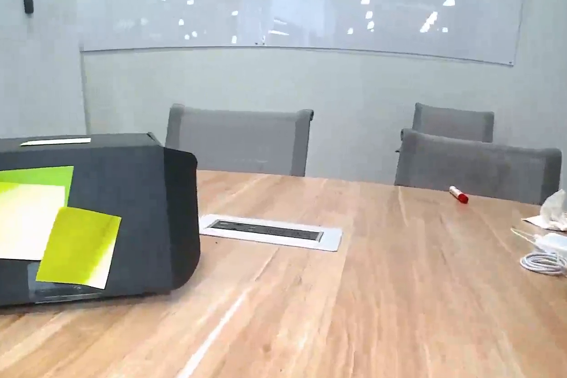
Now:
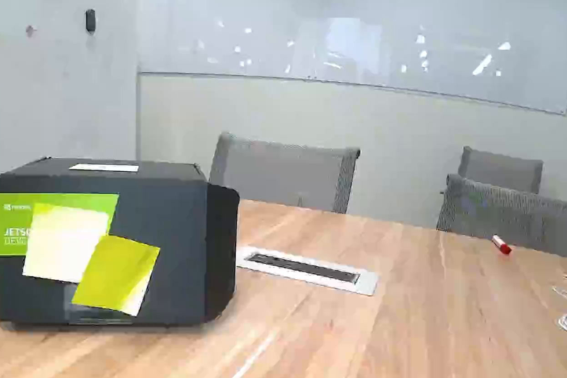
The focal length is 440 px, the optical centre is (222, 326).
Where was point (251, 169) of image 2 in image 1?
[206, 139]
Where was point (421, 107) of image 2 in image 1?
[371, 67]
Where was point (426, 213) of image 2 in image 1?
[383, 170]
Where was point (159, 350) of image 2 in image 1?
[131, 319]
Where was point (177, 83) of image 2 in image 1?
[122, 60]
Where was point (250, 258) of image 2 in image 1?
[213, 225]
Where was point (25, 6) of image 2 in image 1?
out of view
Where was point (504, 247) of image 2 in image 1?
[462, 197]
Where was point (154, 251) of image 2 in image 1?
[115, 221]
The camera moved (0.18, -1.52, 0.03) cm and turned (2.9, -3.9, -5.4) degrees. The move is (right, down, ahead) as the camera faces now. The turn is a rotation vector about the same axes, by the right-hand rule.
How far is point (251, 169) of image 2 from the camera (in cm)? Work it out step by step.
In image 1: (206, 139)
Lens distortion: small
Without the rotation = (206, 139) rotated by (-2.9, 3.9, 5.4) degrees = (252, 165)
Disparity in y = 165 - 169 = -4 px, too small to triangulate
Depth by eye: about 134.2 cm
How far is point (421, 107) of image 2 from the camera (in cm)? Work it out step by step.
In image 1: (371, 67)
Lens distortion: too large to triangulate
Depth by eye: about 245.1 cm
